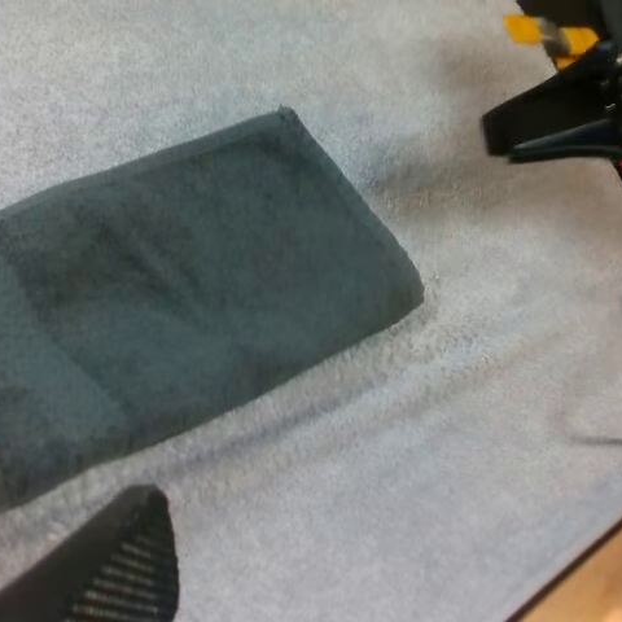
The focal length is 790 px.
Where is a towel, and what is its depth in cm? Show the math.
Location: (178, 312)
Edges: (87, 176), (197, 424)
Size in pixels = √((197 − 87)² + (424 − 176)²) = 271 px
Real size ≈ 14.6 cm
Depth = focal length × real size ÷ size in pixels = 790 × 14.6 ÷ 271 = 42.6 cm
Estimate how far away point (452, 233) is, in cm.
55.3
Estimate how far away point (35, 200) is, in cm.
40.4
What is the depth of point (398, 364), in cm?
48.4
